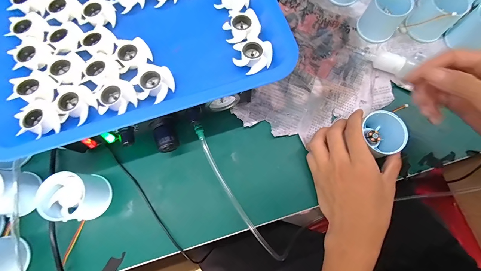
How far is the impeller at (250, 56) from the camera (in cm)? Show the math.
Edge pixels: (232, 58), (272, 58)
Real size ~ 4.6 cm
Size in the image = 272 - 232 = 40 px
Focal length ~ 230 px
Distance from the camera = focal length * real size / size in the image = 230 * 4.6 / 40 = 26.4 cm
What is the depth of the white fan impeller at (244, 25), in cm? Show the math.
Edge pixels: (222, 29), (258, 19)
Real size ~ 4.4 cm
Size in the image = sqrt((258 - 222)**2 + (29 - 19)**2) = 37 px
Distance from the camera = focal length * real size / size in the image = 230 * 4.4 / 37 = 27.4 cm
